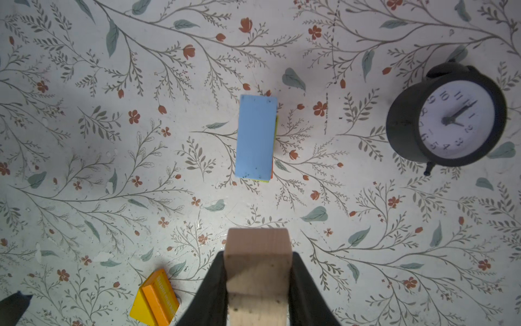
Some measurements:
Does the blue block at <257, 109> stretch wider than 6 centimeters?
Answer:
Nope
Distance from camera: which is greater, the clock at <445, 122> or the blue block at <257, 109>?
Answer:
clock
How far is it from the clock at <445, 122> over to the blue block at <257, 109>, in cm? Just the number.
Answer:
19.7
